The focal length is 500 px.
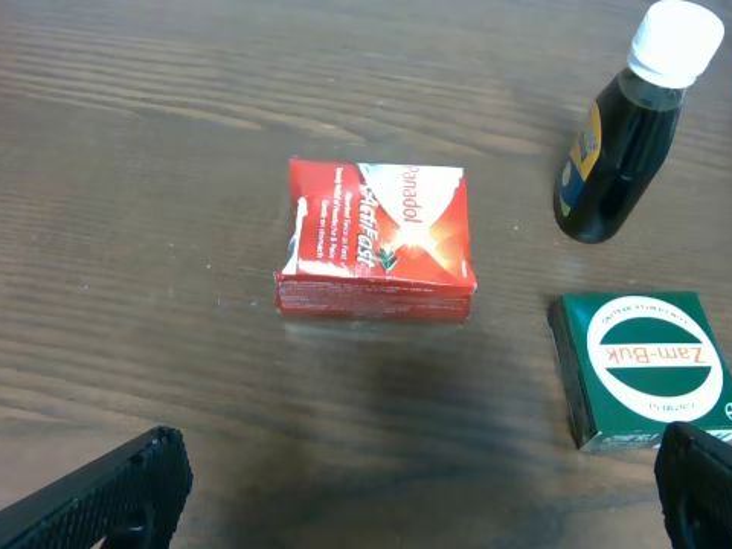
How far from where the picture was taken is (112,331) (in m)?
0.227

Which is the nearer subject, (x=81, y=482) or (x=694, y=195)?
(x=81, y=482)

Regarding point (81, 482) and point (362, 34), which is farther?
point (362, 34)

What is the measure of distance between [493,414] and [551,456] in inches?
1.11

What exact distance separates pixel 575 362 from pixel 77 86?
332 mm

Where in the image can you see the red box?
(374, 241)

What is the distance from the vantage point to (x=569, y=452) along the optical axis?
0.196 m

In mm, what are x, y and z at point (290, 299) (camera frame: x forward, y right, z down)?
(220, -32, 11)

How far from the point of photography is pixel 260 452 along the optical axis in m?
0.197

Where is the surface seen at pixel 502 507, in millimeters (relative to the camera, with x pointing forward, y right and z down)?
(185, 52, 89)

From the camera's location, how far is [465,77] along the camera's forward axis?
33.9cm

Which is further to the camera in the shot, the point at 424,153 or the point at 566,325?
the point at 424,153

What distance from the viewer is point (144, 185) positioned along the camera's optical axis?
0.276m

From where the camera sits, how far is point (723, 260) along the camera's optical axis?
0.251 meters

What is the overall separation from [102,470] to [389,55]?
336mm

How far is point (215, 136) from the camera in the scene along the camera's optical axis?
0.300 meters

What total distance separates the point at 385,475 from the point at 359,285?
0.249ft

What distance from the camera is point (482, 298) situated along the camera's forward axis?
0.237 m
